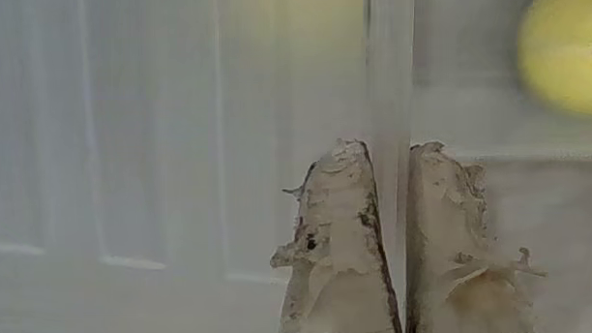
please estimate depth for the surface at (x=539, y=284)
Use centimeters. Leave out the unit. Answer: 36.4
Is the surface at (x=546, y=241) further away from the camera than the surface at (x=569, y=32)? Return a boolean. Answer: True
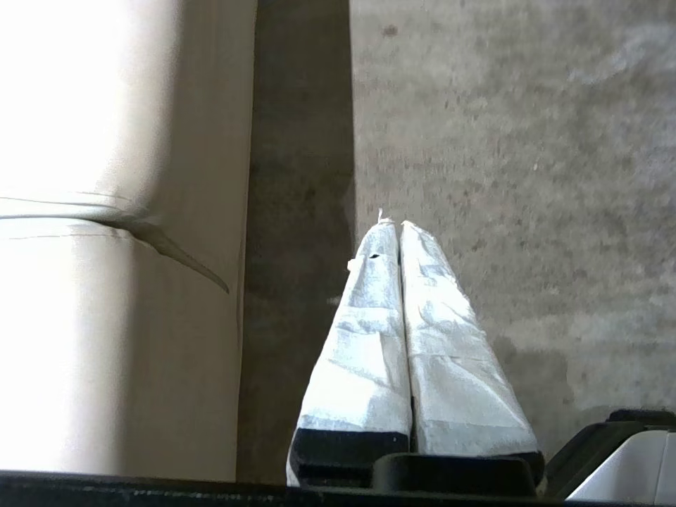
please estimate depth for the surface at (x=265, y=82)
Use centimeters. Leave out the unit. Answer: 77.0
Is the surface at (x=458, y=259) further away from the camera than the surface at (x=95, y=360)? Return a boolean. Answer: True
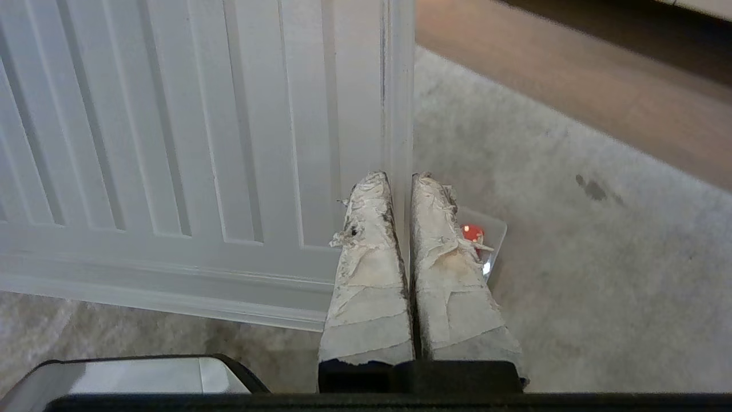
please estimate depth for the surface at (x=718, y=225)
Use centimeters. Leave out the unit. Answer: 71.5
Is the surface at (x=175, y=381) further away from the camera than the surface at (x=649, y=344)? Return a boolean. Answer: False
